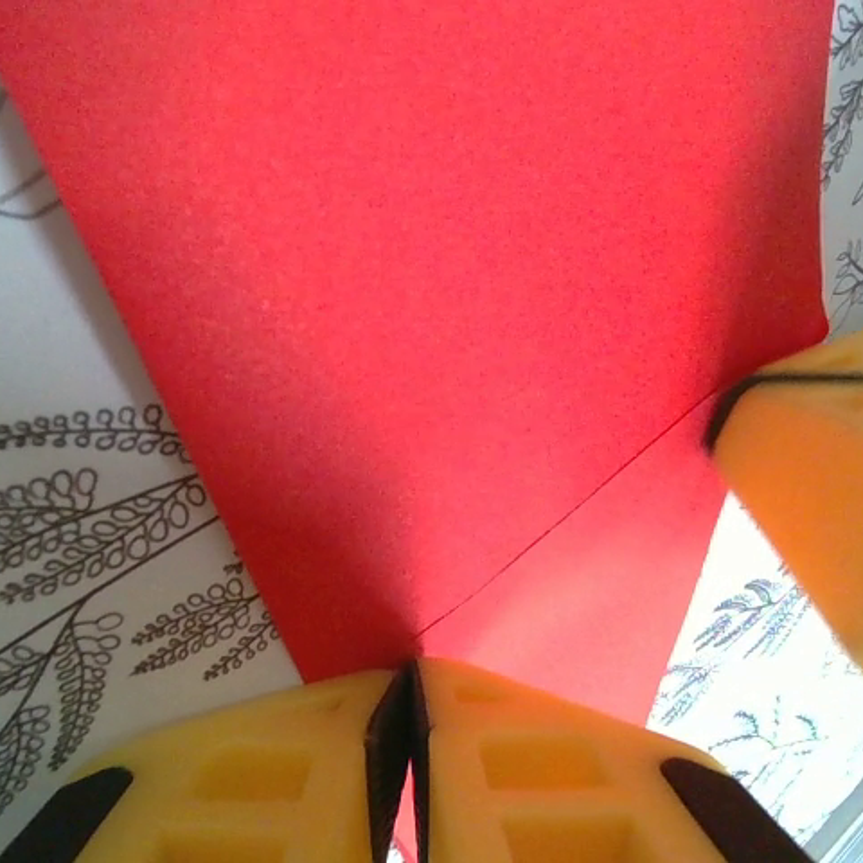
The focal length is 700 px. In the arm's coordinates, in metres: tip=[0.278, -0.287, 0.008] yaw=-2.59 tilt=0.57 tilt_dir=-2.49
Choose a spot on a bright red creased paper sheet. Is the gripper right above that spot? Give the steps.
Bright red creased paper sheet: at (441, 261)
Where the gripper would land: (391, 688)
Error right in the image ≈ 0.004 m
Error up in the image ≈ 0.056 m
Image right, in the arm's axes = (cos(yaw), sin(yaw)) = (cos(-2.59), sin(-2.59)) = (-0.852, -0.524)
Image up, in the arm's axes = (-sin(yaw), cos(yaw)) = (0.524, -0.852)
Move = error right × image right + error up × image up = 0.004 × (-0.852, -0.524) + 0.056 × (0.524, -0.852) = (0.026, -0.050) m
New position = tip + move = (0.278, -0.287) + (0.026, -0.050) = (0.304, -0.337) m
Length of the move = √(0.026² + (-0.050)²) = 0.056 m
Lined up (within 0.02 m)? 0.056 ≥ 0.02, so no
